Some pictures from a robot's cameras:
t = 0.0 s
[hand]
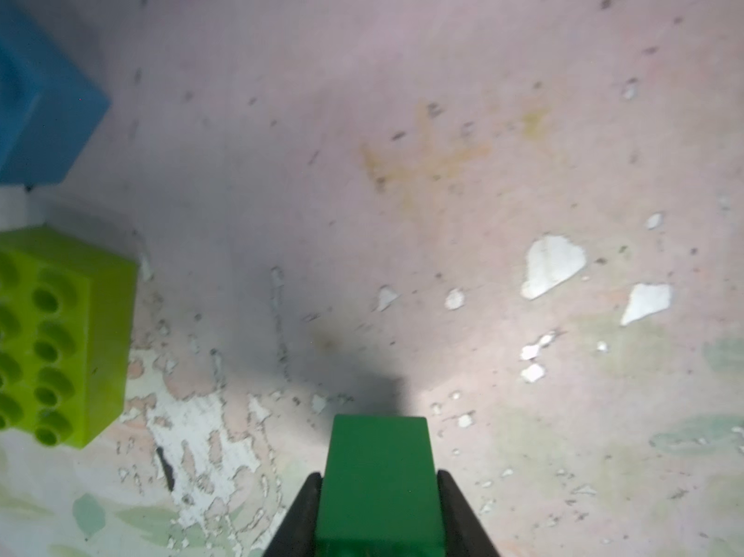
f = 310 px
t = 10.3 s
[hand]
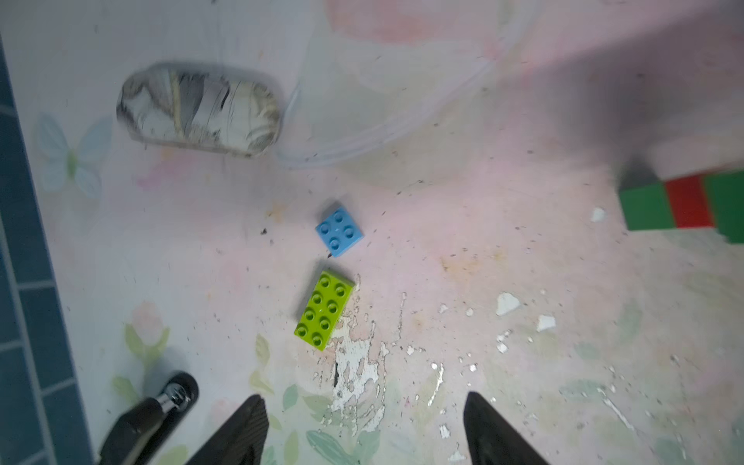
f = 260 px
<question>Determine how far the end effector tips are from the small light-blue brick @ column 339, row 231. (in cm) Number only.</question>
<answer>16.2</answer>
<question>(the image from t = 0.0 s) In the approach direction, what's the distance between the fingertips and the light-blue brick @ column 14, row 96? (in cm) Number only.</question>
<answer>2.2</answer>
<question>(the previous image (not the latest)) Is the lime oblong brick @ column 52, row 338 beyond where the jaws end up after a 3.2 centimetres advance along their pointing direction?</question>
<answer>No</answer>
